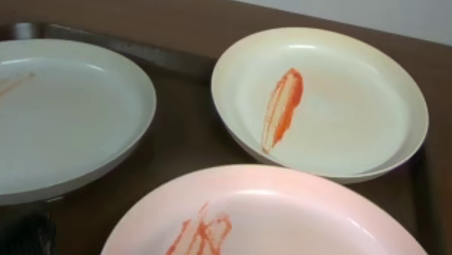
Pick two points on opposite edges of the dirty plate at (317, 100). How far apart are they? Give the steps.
True span ≈ 18.2 cm
Edge pixels: (213, 73), (424, 131)
Apparent span = sqrt((424 - 213)^2 + (131 - 73)^2) = 219 px
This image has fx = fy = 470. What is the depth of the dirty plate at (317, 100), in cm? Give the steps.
Depth = focal length * true span / apparent span = 470 * 18.2 / 219 = 39.1 cm
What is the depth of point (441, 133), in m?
0.433
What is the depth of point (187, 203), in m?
0.287
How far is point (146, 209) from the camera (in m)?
0.270
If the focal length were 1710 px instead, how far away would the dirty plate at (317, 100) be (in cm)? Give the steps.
Depth = focal length * true span / apparent span = 1710 * 18.2 / 219 = 142.1 cm
